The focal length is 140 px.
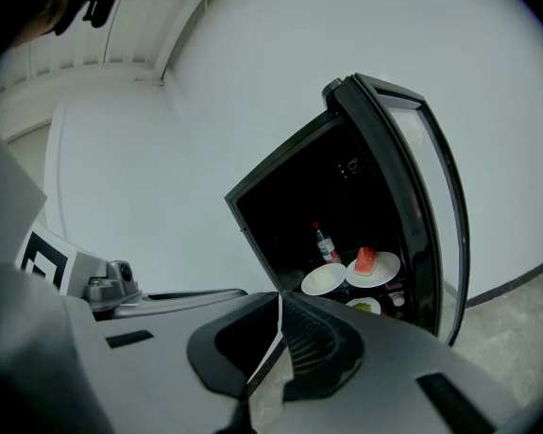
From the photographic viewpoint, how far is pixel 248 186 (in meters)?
0.337

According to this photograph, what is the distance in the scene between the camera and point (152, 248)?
0.633 meters

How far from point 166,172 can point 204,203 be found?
32.7 cm

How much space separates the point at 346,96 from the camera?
0.460ft

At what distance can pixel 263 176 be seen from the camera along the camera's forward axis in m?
0.307

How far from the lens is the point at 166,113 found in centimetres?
89.7

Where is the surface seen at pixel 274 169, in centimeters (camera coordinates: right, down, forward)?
(0.5, -9.8, 28.7)

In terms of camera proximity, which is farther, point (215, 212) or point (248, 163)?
point (215, 212)

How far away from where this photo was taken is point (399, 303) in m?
0.311

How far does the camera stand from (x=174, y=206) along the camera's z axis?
30.93 inches

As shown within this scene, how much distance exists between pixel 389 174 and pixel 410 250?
12.0 centimetres

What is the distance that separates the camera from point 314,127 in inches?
8.52

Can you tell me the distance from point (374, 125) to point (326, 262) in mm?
542

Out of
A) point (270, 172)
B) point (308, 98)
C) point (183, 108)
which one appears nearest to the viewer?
point (270, 172)

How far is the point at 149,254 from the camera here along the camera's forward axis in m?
0.613

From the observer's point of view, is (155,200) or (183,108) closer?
(155,200)

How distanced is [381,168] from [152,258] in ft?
3.078

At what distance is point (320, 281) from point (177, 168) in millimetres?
1060

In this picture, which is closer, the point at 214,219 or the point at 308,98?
the point at 308,98

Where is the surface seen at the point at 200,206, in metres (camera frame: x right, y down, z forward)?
(-0.471, -0.074, 0.905)

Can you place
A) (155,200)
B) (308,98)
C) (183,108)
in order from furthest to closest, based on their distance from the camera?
(183,108)
(155,200)
(308,98)

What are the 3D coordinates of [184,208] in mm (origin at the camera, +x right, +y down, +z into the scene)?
(-543, -58, 826)

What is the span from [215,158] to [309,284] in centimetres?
87.9
